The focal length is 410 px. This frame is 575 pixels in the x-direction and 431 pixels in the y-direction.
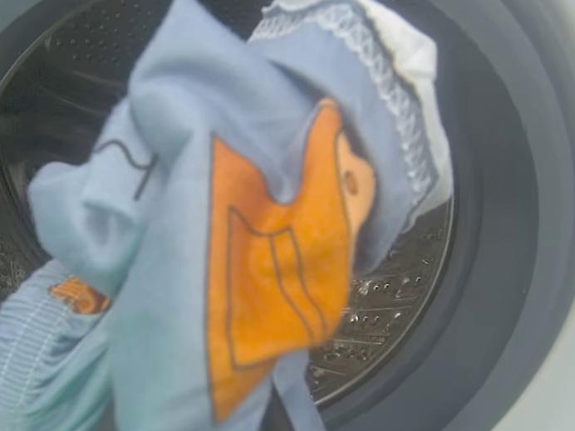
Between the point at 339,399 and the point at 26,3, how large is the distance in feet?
0.93

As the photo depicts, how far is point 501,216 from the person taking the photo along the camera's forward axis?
219 mm

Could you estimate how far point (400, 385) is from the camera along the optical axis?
0.27 metres

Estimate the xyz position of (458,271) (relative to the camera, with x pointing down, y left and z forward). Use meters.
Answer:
(0.033, -0.098, 0.253)

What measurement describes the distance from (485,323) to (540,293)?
3.3 cm

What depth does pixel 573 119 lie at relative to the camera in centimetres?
18.7

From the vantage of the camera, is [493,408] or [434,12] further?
[493,408]

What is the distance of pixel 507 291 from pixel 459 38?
0.13 m

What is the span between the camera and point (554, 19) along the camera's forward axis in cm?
17.1

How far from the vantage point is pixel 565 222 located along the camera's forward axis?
0.20m

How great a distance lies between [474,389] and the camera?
232 millimetres

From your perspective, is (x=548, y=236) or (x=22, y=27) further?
(x=548, y=236)

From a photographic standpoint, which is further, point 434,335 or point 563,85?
point 434,335

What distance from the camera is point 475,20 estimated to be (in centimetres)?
16.1

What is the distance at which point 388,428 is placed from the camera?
25.7 cm

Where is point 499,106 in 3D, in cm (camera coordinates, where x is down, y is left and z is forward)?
(-4.4, -8.5, 18.4)

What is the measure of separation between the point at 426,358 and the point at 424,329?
0.058 feet
